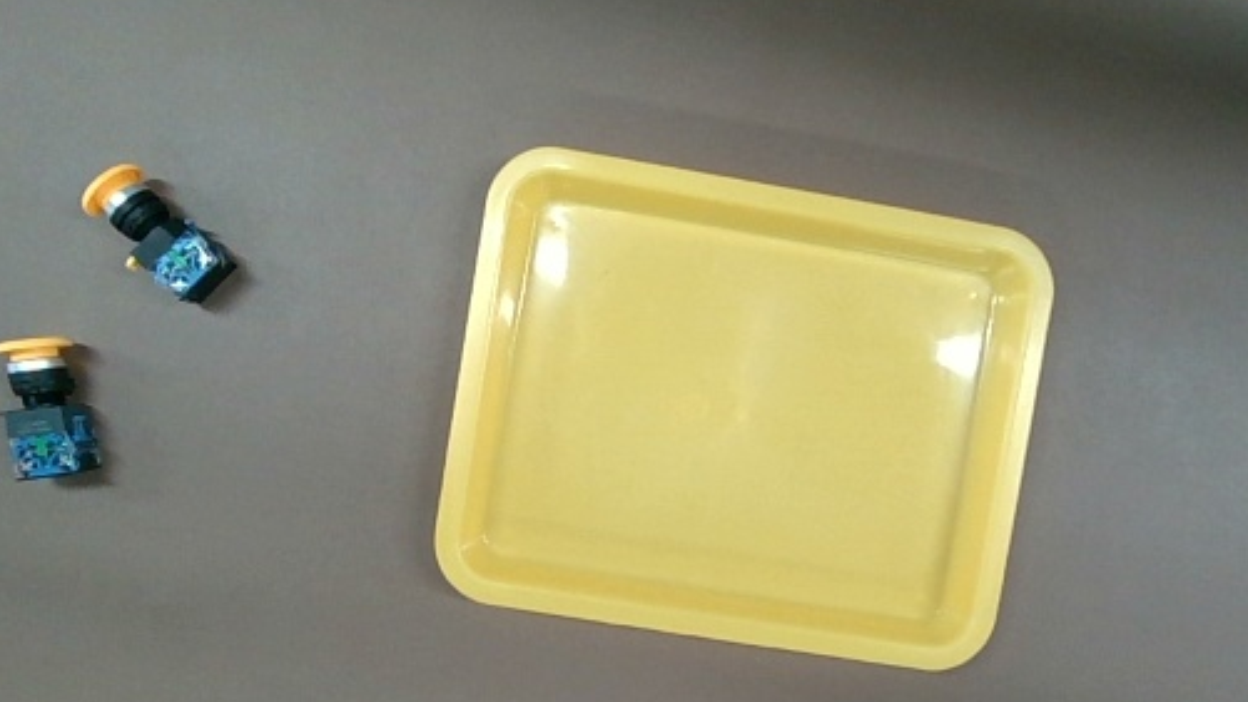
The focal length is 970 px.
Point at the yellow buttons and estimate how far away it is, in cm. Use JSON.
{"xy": [41, 416], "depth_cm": 54.3}
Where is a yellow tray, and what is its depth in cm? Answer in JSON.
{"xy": [738, 409], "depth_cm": 58.6}
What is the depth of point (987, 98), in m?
0.584
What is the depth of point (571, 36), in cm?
57.2
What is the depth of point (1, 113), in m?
0.561
